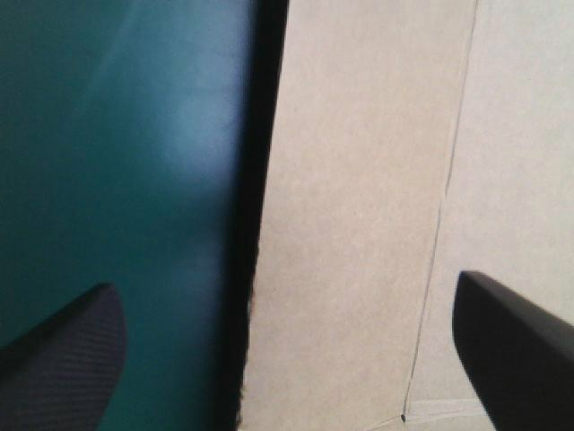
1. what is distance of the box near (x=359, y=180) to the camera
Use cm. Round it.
Its depth is about 21 cm.
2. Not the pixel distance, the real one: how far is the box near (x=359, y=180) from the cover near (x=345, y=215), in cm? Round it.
It comes to 2 cm.
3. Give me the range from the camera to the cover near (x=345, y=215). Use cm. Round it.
The cover near (x=345, y=215) sits about 21 cm away.
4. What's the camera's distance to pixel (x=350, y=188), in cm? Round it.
Around 21 cm.
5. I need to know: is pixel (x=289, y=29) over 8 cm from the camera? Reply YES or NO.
YES
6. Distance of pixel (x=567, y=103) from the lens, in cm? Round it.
Close to 24 cm.
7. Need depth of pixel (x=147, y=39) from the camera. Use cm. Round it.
The camera is 18 cm from pixel (x=147, y=39).
